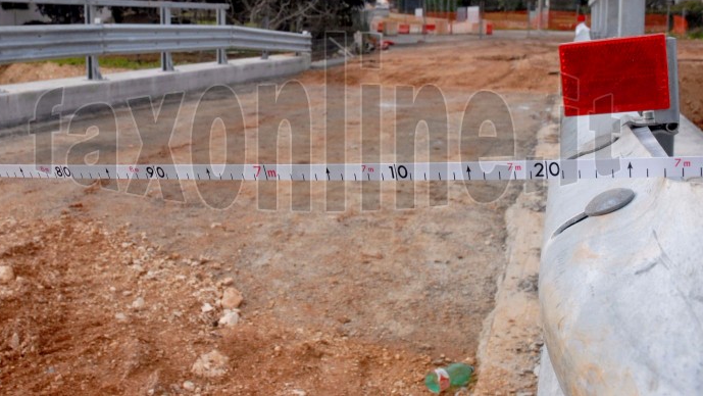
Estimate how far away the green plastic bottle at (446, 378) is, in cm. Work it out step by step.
Opposite edges: (424, 384), (474, 370)
True size ≈ 19.5 cm
Apparent size = √((474 − 424)² + (384 − 370)²) = 52 px
Focal length ≈ 710 px
Depth = focal length × true size ÷ apparent size = 710 × 19.5 ÷ 52 = 266.2 cm
